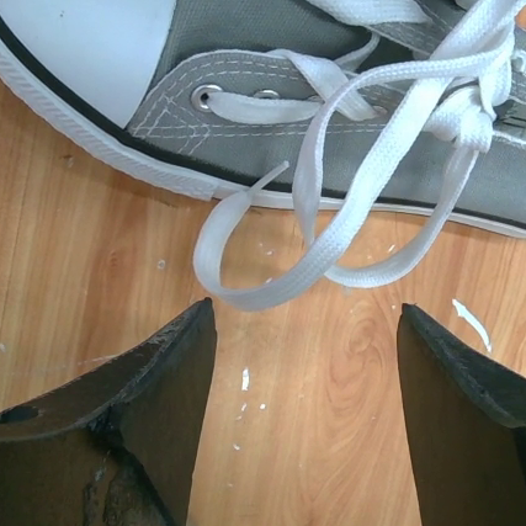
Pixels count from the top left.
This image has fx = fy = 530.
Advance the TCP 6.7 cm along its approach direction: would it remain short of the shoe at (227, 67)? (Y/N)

N

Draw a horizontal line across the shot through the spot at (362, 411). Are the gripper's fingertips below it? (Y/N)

N.

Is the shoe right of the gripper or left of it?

Confirmed: left.

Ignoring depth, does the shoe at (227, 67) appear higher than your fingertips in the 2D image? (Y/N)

Y.

